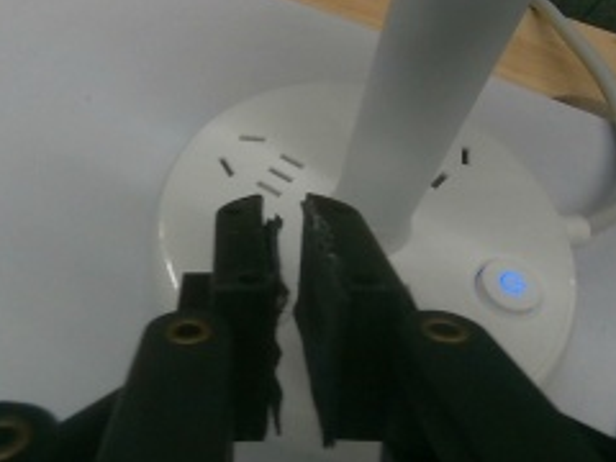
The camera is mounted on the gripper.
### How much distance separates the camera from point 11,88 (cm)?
20.5 cm

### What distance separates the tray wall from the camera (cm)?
Not in the image

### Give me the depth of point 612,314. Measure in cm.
19.5 cm

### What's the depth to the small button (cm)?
15.5 cm

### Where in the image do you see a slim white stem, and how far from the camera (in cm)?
455,47, 10.1 cm

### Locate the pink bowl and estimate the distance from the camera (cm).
Pink bowl not found

